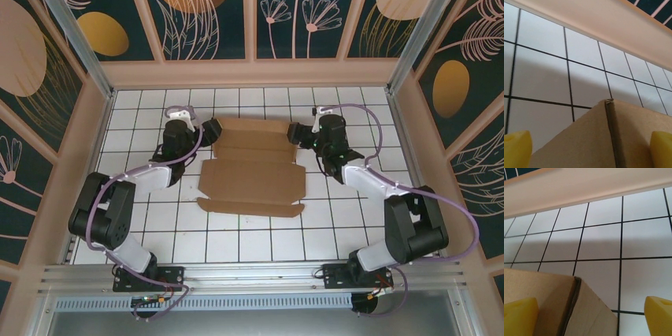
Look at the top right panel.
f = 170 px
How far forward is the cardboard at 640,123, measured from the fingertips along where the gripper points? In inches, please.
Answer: 0.4 inches
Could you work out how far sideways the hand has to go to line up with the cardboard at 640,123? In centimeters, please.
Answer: right: 3.0 centimeters
